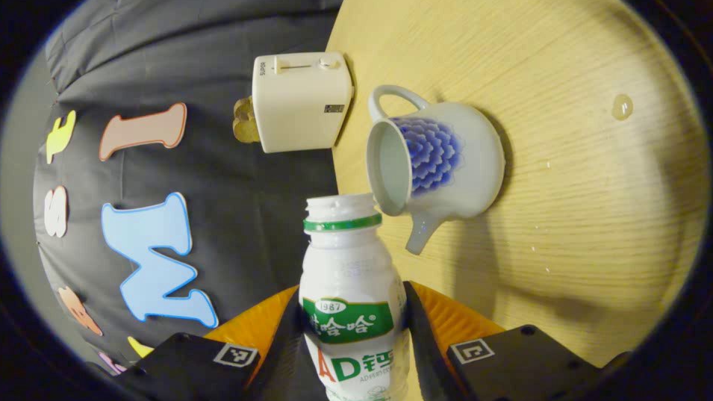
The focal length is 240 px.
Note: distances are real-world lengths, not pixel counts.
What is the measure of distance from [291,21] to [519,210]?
62.5 cm

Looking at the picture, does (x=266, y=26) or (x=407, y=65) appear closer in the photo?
(x=407, y=65)

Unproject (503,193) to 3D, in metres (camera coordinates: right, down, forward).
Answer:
(0.091, -0.003, 0.127)

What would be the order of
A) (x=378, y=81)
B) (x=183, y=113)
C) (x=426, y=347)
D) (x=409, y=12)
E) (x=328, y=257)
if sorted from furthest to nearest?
(x=183, y=113) → (x=378, y=81) → (x=409, y=12) → (x=328, y=257) → (x=426, y=347)

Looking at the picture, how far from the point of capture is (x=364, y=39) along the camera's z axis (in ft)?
0.885

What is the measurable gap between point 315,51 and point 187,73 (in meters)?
0.341

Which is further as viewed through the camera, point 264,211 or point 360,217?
point 264,211

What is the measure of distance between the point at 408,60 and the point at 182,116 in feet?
1.823

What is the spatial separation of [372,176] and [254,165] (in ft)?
1.433

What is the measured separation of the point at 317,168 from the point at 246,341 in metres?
0.492

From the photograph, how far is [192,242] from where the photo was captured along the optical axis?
43.8 centimetres

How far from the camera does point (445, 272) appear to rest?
0.192m

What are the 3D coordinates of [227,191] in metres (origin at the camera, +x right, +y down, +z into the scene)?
(-0.288, -0.019, 0.477)

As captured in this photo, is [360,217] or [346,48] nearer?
[360,217]

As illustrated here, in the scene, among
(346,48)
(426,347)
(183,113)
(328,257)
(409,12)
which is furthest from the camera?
(183,113)

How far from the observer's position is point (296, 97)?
29.8 centimetres

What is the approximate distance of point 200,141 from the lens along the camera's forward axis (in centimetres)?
45.8

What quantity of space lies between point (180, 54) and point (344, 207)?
0.621 m

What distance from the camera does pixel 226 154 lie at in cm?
48.0

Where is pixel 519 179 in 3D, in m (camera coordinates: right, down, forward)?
(0.094, -0.012, 0.114)

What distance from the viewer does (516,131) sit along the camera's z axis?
4.25 inches

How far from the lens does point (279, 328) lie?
90 mm

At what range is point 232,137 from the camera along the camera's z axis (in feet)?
1.593
